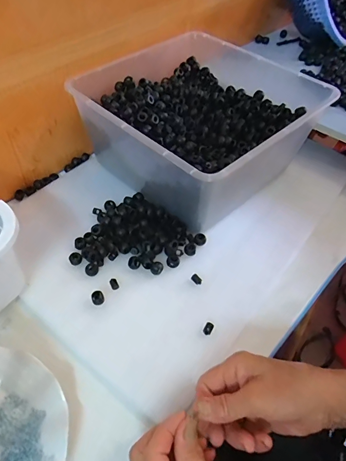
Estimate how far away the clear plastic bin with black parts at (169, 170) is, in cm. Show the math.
Opposite edges: (72, 77), (244, 203)
Actual span ≈ 35.0 cm
Apparent span = √((244 − 72)² + (203 − 77)²) = 213 px
Focal length ≈ 350 px
Depth = focal length × actual span ÷ apparent span = 350 × 35.0 ÷ 213 = 57.5 cm
